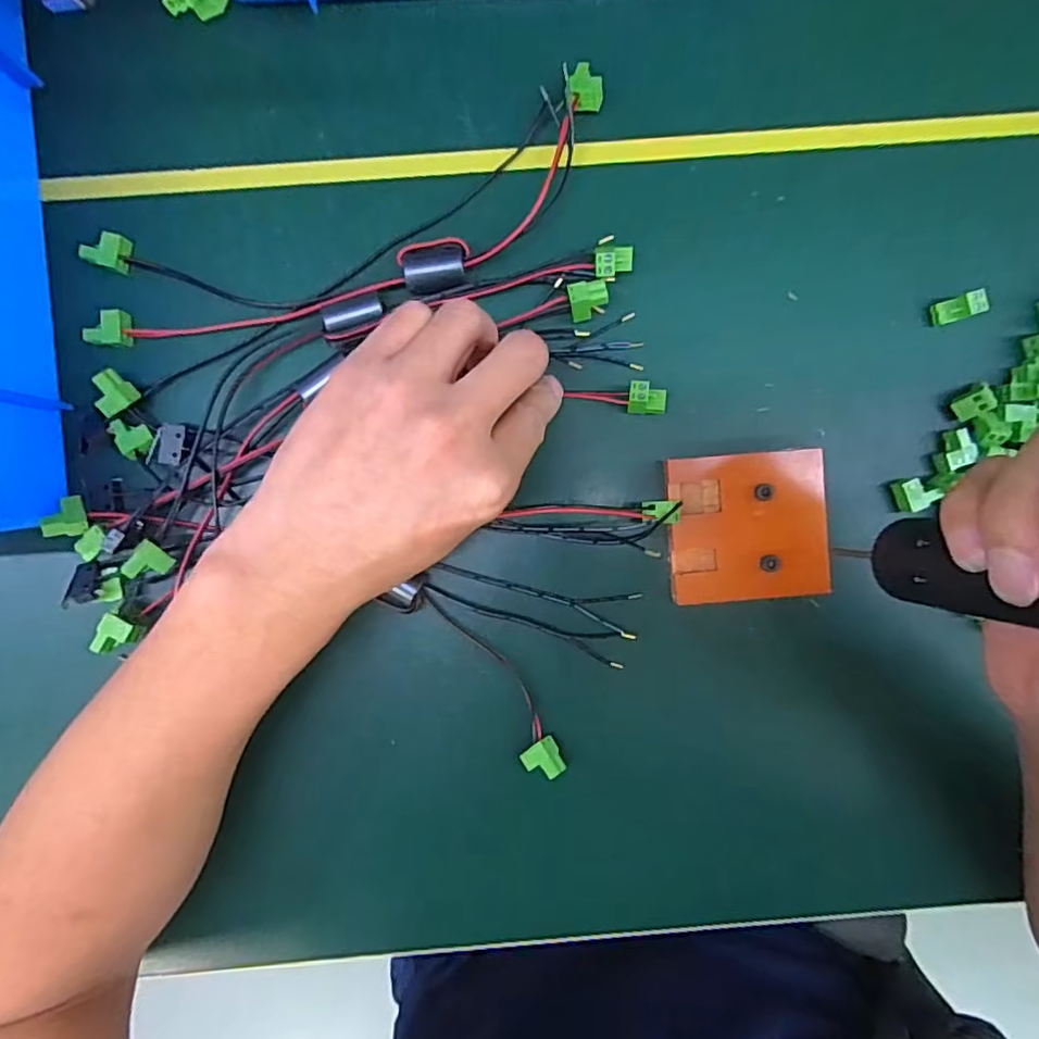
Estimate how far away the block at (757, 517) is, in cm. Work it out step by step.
Opposite edges: (668, 530), (828, 529)
Actual size ≈ 8.0 cm
Size in pixels = √((828 - 668)² + (530 - 529)²) = 160 px
Focal length ≈ 620 px
Distance from the camera = focal length × actual size / size in pixels = 620 × 8.0 / 160 = 31.0 cm
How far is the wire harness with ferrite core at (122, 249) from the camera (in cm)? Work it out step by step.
Opposite edges: (81, 331), (572, 155)
Actual size ≈ 24.8 cm
Size in pixels = √((572 - 81)² + (331 - 155)²) = 522 px
Distance from the camera = focal length × actual size / size in pixels = 620 × 24.8 / 522 = 29.5 cm
